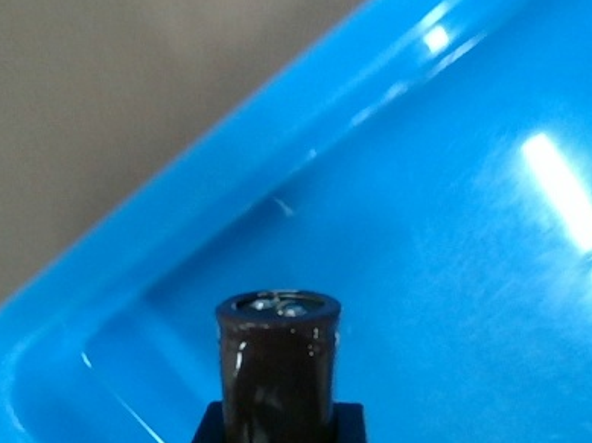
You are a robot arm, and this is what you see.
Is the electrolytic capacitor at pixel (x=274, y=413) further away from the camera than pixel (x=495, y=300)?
no
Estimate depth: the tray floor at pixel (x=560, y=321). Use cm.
18
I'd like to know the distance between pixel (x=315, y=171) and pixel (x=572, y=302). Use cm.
9
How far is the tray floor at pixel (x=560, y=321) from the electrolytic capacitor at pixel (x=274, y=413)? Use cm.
10
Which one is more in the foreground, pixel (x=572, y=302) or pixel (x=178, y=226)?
pixel (x=178, y=226)
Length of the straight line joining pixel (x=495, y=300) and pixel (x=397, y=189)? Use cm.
5
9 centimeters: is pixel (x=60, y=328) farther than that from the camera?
yes
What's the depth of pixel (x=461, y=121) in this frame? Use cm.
17
